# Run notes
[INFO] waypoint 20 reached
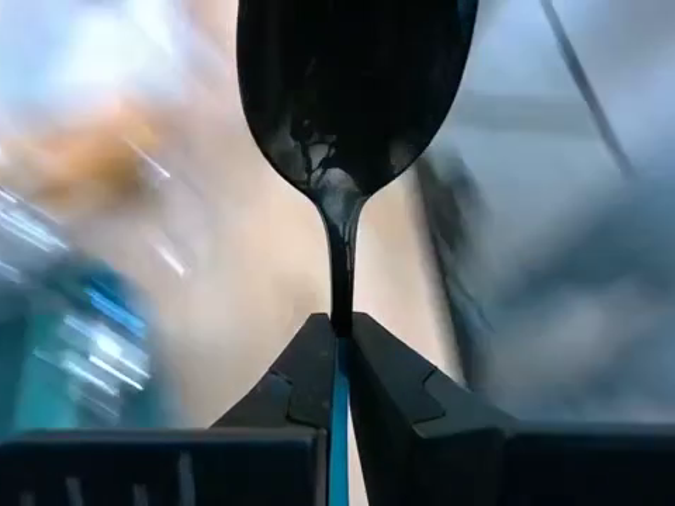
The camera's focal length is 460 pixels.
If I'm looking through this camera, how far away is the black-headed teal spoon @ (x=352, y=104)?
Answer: I'd estimate 0.097 m.
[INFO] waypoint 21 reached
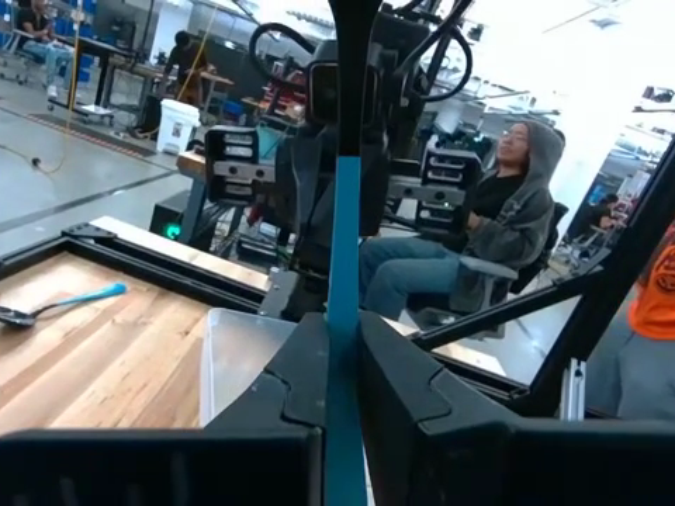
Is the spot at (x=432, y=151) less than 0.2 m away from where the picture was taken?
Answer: No.
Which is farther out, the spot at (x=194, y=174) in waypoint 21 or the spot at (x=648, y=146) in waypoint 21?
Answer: The spot at (x=648, y=146) in waypoint 21 sits farther back.
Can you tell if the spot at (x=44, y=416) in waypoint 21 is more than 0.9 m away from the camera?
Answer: No.
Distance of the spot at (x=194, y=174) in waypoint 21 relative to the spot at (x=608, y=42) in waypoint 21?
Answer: About 4.848 m, straight-line.
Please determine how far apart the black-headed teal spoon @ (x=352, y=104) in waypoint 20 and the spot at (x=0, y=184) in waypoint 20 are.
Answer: They're about 0.337 m apart.
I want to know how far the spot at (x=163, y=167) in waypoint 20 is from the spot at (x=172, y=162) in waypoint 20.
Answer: It comes to 0.009 m.
